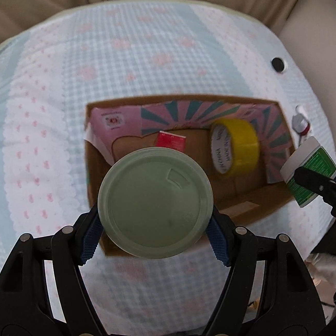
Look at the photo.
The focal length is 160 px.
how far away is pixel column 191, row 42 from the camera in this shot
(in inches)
12.5 inches

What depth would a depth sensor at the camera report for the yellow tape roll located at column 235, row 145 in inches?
7.3 inches

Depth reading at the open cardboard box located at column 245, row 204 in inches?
8.5 inches

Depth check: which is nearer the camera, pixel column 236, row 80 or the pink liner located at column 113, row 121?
the pink liner located at column 113, row 121

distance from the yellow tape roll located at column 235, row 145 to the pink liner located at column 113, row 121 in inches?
6.1 inches

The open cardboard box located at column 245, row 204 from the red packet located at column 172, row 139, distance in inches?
5.7 inches

